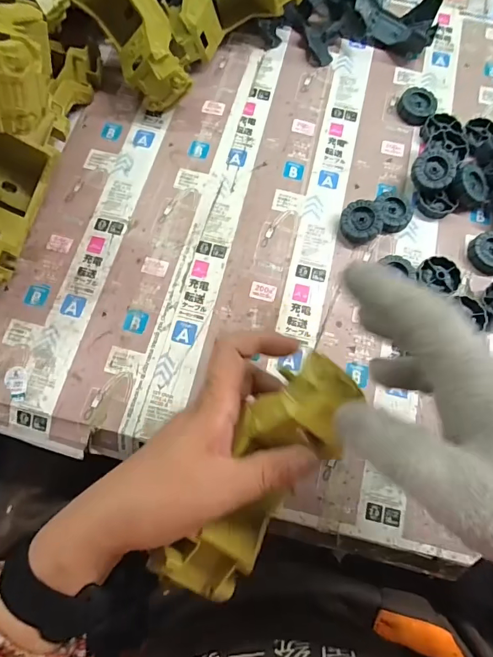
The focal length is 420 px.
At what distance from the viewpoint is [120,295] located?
0.382m

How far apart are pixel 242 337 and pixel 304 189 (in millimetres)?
218

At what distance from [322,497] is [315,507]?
0.010 meters

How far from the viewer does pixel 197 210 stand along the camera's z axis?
0.409 metres

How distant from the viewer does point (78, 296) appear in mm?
383

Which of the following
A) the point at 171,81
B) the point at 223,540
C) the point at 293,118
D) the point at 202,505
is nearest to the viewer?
the point at 202,505

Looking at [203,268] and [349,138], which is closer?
[203,268]

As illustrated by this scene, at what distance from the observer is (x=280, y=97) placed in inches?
17.78

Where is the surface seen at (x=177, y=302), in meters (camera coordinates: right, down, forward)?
(-0.062, -0.023, 0.379)

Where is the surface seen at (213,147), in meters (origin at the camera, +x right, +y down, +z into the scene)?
(-0.034, -0.184, 0.430)

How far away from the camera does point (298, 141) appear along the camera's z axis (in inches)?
17.21

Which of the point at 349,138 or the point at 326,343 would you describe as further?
the point at 349,138

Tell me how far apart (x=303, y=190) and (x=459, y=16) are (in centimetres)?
31.3

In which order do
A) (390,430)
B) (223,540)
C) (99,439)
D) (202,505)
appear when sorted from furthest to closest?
(99,439)
(223,540)
(202,505)
(390,430)

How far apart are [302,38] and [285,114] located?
0.342 feet

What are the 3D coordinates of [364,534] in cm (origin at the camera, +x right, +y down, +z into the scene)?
(9.2, 16.1, 32.9)

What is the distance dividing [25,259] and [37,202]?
5.4cm

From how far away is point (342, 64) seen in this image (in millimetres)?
468

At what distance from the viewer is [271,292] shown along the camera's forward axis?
38.7cm

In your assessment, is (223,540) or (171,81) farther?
(171,81)

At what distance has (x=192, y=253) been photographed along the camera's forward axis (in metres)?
0.395

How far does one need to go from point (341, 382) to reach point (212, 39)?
0.389 m

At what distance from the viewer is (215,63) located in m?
0.462
